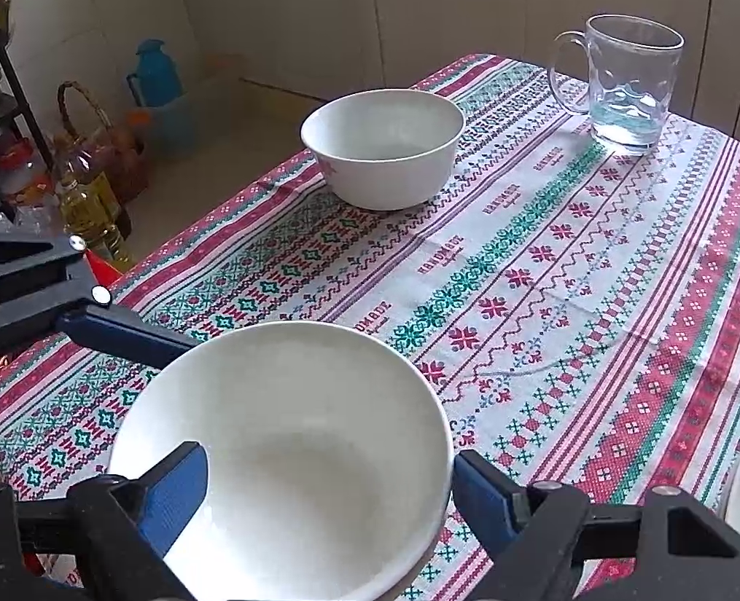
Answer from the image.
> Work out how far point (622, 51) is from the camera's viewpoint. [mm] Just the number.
331
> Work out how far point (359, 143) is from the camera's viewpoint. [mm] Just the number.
389
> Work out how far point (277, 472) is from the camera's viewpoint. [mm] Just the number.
173
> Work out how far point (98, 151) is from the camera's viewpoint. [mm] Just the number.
1322
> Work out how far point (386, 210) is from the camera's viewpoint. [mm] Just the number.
349
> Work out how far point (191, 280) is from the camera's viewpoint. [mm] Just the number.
337
